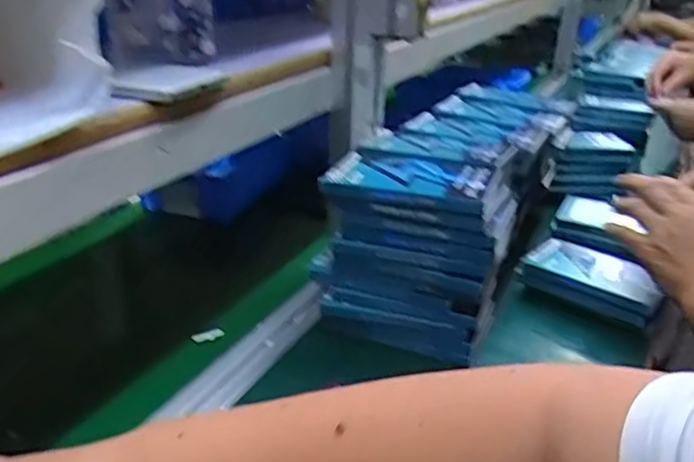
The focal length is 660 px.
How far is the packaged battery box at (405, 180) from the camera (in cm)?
54.8
